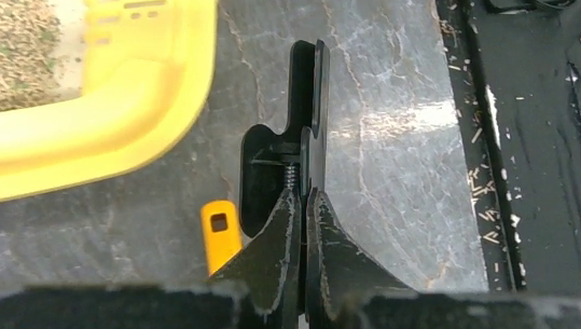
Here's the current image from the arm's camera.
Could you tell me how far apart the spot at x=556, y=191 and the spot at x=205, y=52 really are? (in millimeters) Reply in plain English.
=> Measured in 3D, the distance from the spot at x=556, y=191 to the spot at x=205, y=52 is 250 mm.
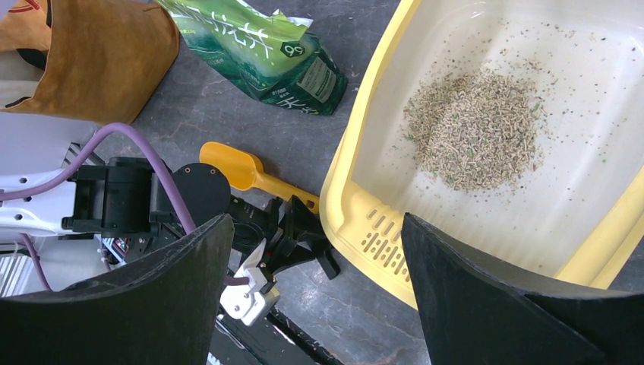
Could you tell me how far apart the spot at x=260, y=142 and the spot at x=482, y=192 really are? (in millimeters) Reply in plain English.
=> Measured in 3D, the distance from the spot at x=260, y=142 to the spot at x=482, y=192 is 351 mm.
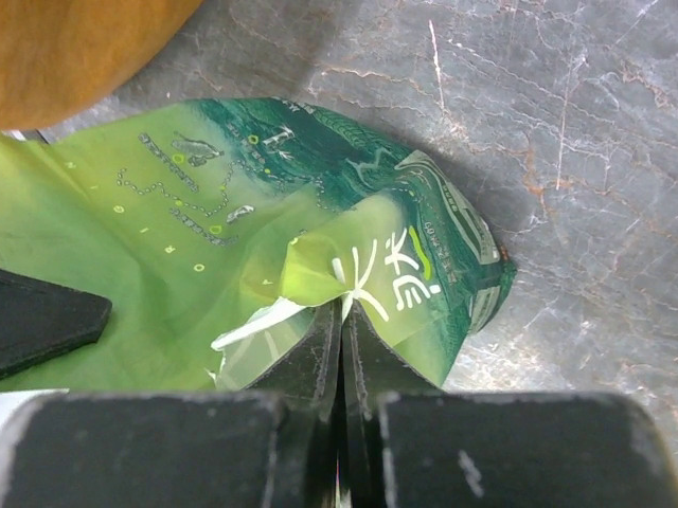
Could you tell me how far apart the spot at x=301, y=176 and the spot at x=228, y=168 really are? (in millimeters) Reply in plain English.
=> Measured in 3D, the distance from the spot at x=301, y=176 to the spot at x=228, y=168 is 35 mm.
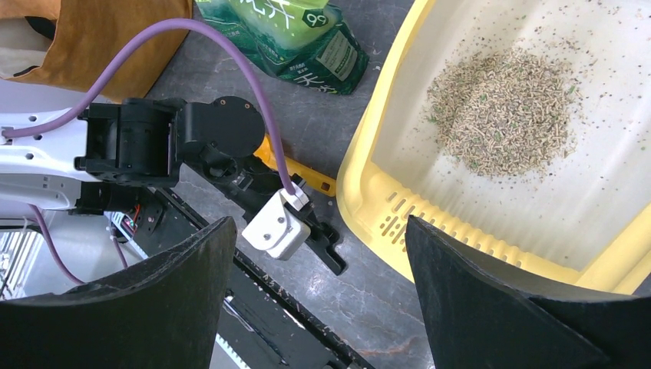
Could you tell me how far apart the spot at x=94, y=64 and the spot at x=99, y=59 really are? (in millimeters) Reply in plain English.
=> Measured in 3D, the distance from the spot at x=94, y=64 to the spot at x=99, y=59 is 11 mm.
